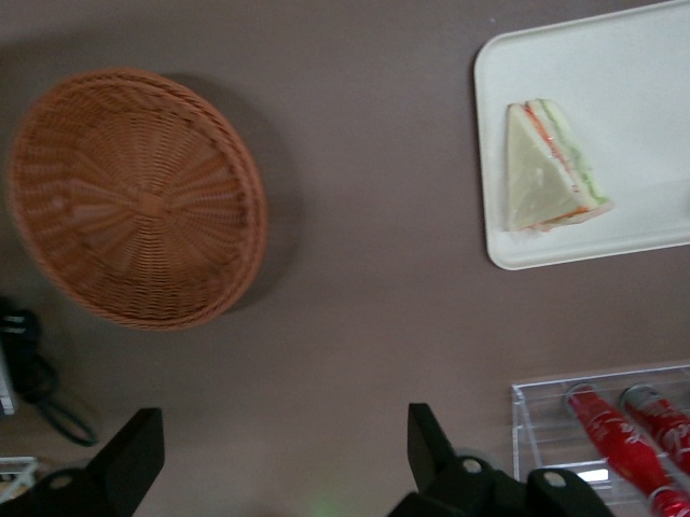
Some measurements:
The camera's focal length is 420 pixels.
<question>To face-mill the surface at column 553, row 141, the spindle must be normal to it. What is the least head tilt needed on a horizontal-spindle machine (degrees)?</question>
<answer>45</answer>
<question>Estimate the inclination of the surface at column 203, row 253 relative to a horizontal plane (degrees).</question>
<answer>3</answer>
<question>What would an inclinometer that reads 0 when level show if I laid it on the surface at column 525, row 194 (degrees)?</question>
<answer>61</answer>
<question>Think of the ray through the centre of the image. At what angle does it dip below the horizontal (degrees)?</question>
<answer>72</answer>
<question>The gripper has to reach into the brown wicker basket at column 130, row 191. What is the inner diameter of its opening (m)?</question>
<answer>0.276</answer>
